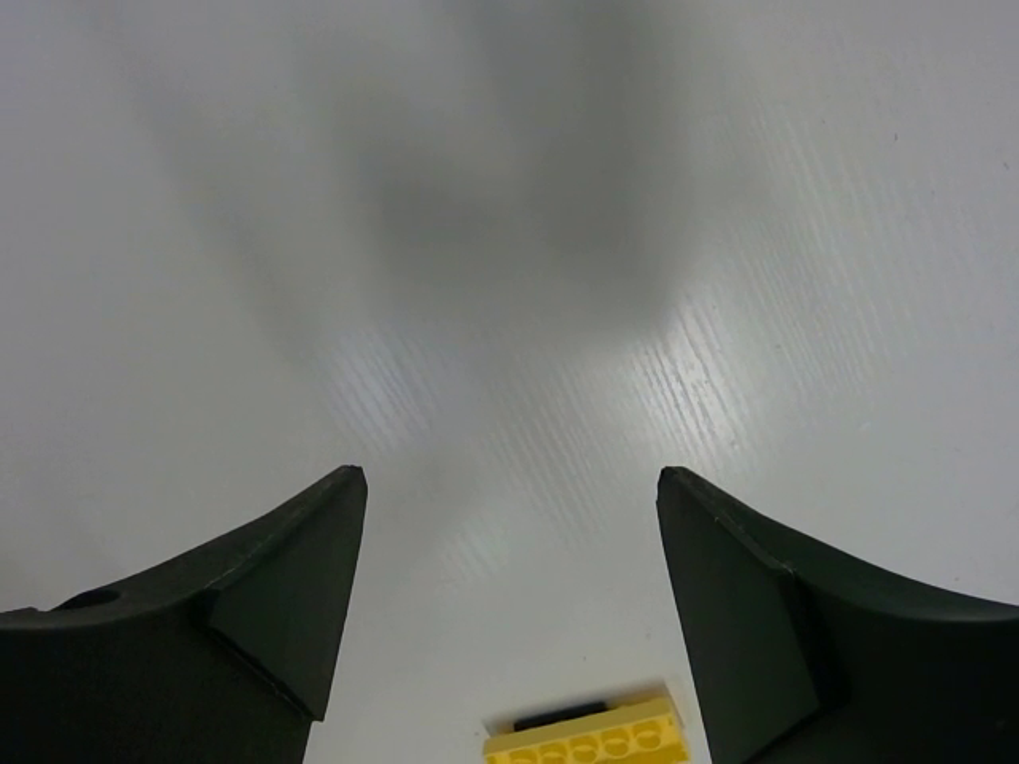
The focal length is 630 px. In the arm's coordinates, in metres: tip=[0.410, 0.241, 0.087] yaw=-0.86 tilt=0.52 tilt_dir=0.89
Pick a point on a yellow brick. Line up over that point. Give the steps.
Yellow brick: at (642, 732)
Spot straight below the gripper: (538, 357)
Error right in the picture ~ 0.050 m
Error up in the picture ~ -0.176 m
Picture right, in the arm's axes = (cos(yaw), sin(yaw)) = (cos(-0.86), sin(-0.86)) = (0.652, -0.758)
Picture up, in the arm's axes = (-sin(yaw), cos(yaw)) = (0.758, 0.652)
Move = error right * picture right + error up * picture up = 0.050 * (0.652, -0.758) + (-0.176) * (0.758, 0.652) = (-0.101, -0.153) m
New position = tip + move = (0.410, 0.241) + (-0.101, -0.153) = (0.309, 0.088) m
Length of the move = sqrt((-0.101)**2 + (-0.153)**2) = 0.183 m
Lined up already (within 0.02 m)? 0.183 >= 0.02, so no
